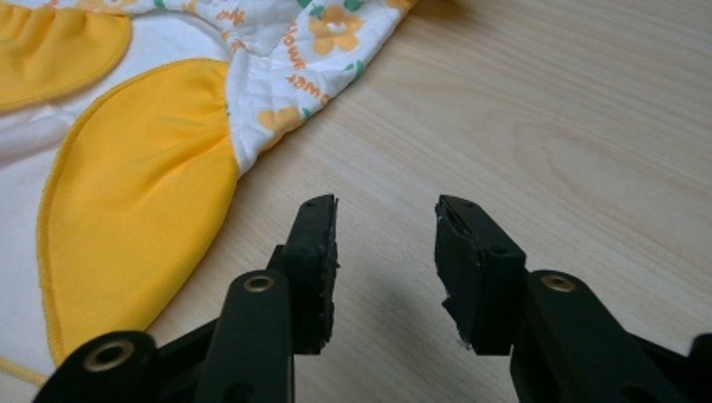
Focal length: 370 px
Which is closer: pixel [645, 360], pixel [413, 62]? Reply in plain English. Between pixel [645, 360] and pixel [413, 62], the one that comes first in depth is pixel [645, 360].
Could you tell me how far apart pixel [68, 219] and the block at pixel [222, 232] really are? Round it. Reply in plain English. The camera can't see the block from here.
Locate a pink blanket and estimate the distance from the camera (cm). There isn't a pink blanket in this view.
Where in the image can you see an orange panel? [135, 209]
